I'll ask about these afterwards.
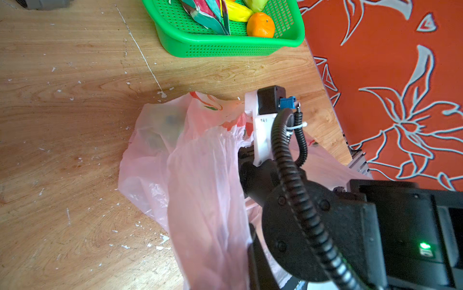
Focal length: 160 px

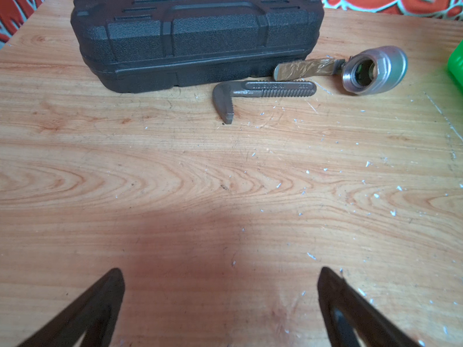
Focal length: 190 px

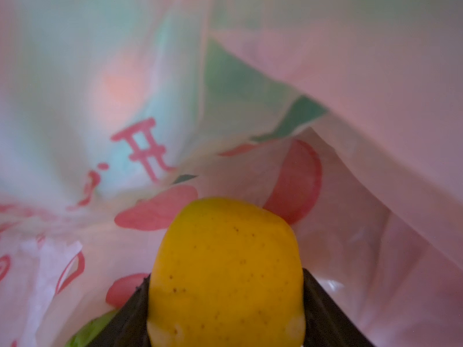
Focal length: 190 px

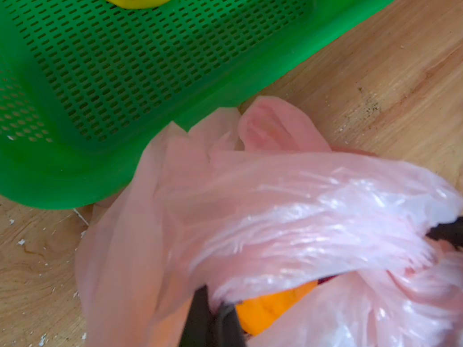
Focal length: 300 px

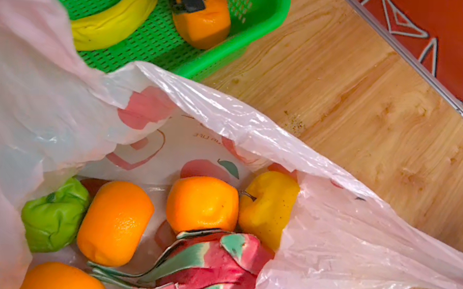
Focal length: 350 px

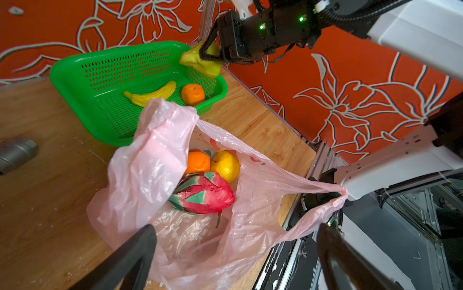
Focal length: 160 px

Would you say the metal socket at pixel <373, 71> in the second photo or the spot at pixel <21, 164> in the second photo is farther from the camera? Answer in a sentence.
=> Comparing the spot at pixel <21, 164> in the second photo and the metal socket at pixel <373, 71> in the second photo, the more distant object is the metal socket at pixel <373, 71> in the second photo.
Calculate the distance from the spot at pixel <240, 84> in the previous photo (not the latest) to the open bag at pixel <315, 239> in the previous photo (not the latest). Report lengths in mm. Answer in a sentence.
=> The Euclidean distance from the spot at pixel <240, 84> in the previous photo (not the latest) to the open bag at pixel <315, 239> in the previous photo (not the latest) measures 256 mm.
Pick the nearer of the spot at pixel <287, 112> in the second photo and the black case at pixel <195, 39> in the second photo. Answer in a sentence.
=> Checking the spot at pixel <287, 112> in the second photo against the black case at pixel <195, 39> in the second photo, the one with less depth is the black case at pixel <195, 39> in the second photo.
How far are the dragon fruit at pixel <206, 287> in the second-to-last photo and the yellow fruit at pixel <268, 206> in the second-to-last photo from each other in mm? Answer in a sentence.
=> As the crow flies, the dragon fruit at pixel <206, 287> in the second-to-last photo to the yellow fruit at pixel <268, 206> in the second-to-last photo is 95 mm.
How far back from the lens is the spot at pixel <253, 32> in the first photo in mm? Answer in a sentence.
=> The scene depth at the spot at pixel <253, 32> in the first photo is 419 mm.
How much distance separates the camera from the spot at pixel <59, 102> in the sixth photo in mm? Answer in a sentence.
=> Measured from the camera, the spot at pixel <59, 102> in the sixth photo is 410 mm away.
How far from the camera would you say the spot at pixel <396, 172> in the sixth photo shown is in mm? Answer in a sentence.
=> The distance between the lens and the spot at pixel <396, 172> in the sixth photo shown is 303 mm.
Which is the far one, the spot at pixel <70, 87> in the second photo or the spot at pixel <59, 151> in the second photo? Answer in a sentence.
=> Of the spot at pixel <70, 87> in the second photo and the spot at pixel <59, 151> in the second photo, the one farther from the camera is the spot at pixel <70, 87> in the second photo.
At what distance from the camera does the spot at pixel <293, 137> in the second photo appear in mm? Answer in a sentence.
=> The distance between the lens and the spot at pixel <293, 137> in the second photo is 208 mm.
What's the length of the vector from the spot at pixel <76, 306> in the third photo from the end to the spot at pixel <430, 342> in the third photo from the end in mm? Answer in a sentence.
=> The straight-line distance between the spot at pixel <76, 306> in the third photo from the end and the spot at pixel <430, 342> in the third photo from the end is 245 mm.
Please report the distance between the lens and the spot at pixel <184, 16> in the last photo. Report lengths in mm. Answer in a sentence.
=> The scene depth at the spot at pixel <184, 16> in the last photo is 670 mm.
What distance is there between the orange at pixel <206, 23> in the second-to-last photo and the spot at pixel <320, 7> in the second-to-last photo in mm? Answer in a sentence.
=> The spot at pixel <320, 7> in the second-to-last photo lies at a distance from the orange at pixel <206, 23> in the second-to-last photo of about 233 mm.
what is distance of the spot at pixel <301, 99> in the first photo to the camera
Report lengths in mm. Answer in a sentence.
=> The spot at pixel <301, 99> in the first photo sits 513 mm from the camera.
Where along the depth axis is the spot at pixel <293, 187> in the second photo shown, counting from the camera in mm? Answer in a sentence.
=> The distance between the lens and the spot at pixel <293, 187> in the second photo shown is 183 mm.
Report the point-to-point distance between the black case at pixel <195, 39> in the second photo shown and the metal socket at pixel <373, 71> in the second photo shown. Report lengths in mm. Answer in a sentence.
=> The segment joining the black case at pixel <195, 39> in the second photo shown and the metal socket at pixel <373, 71> in the second photo shown has a length of 197 mm.
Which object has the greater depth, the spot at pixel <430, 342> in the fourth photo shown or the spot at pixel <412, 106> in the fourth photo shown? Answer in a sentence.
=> Ranking the spot at pixel <430, 342> in the fourth photo shown and the spot at pixel <412, 106> in the fourth photo shown by depth, the farther comes out as the spot at pixel <412, 106> in the fourth photo shown.
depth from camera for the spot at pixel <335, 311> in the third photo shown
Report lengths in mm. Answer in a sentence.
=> Measured from the camera, the spot at pixel <335, 311> in the third photo shown is 69 mm away.
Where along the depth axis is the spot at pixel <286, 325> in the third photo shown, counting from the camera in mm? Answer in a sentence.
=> The range from the camera to the spot at pixel <286, 325> in the third photo shown is 66 mm.
